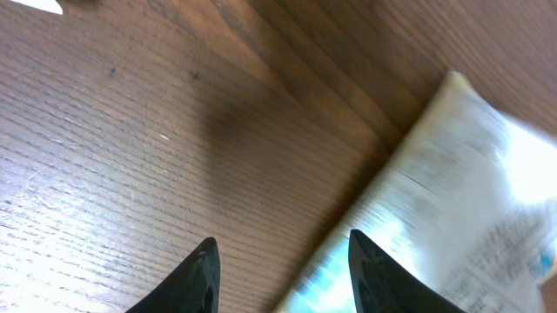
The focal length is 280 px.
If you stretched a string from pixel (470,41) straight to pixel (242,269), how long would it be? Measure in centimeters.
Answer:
23.5
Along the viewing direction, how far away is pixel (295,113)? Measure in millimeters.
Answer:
170
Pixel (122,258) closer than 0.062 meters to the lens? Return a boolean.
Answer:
false
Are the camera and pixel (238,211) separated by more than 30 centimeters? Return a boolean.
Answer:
false
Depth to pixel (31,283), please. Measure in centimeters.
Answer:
13.4
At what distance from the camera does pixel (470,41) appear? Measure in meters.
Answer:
0.215
